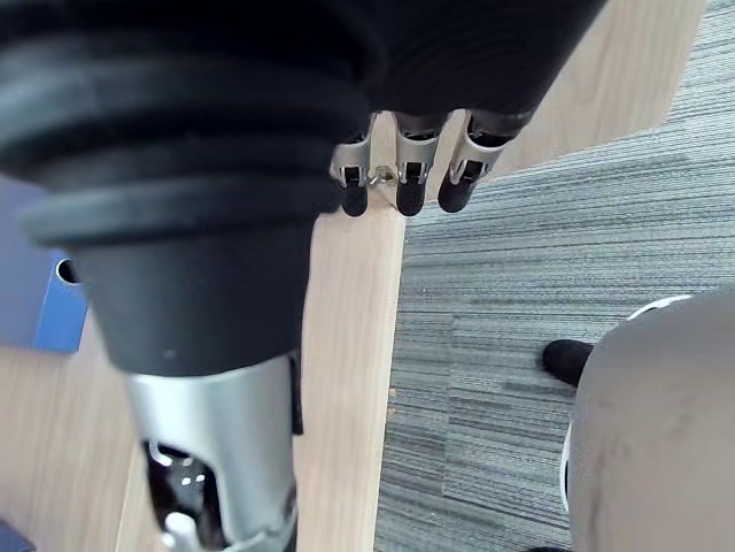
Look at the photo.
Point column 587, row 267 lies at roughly 23 inches from the camera.
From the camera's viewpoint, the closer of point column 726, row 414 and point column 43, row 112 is point column 43, row 112.
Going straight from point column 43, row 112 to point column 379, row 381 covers 26 inches.
